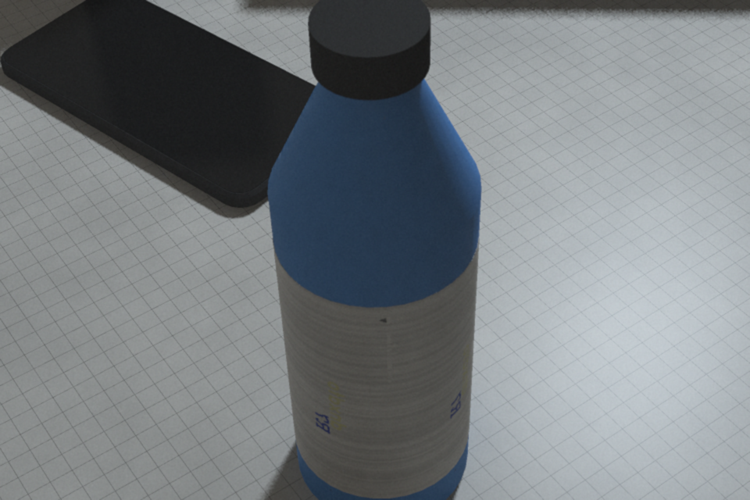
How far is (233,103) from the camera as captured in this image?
55.8 cm

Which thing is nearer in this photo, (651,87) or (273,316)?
(273,316)

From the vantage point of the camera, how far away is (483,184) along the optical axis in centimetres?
53.0

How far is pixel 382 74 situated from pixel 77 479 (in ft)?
0.672

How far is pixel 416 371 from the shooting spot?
364 mm

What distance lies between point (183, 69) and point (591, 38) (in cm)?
19.1

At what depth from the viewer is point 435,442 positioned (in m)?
0.394

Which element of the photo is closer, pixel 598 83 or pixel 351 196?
pixel 351 196

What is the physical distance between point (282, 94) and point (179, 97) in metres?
0.046

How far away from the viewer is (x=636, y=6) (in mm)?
616

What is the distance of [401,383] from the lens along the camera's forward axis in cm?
36.6

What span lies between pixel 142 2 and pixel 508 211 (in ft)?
0.715

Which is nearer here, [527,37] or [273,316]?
[273,316]

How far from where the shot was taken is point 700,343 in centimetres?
46.8

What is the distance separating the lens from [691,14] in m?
0.610

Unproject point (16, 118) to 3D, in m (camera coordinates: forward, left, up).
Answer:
(0.567, 0.160, 0.059)

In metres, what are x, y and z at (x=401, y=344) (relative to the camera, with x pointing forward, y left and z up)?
(0.353, -0.007, -0.026)
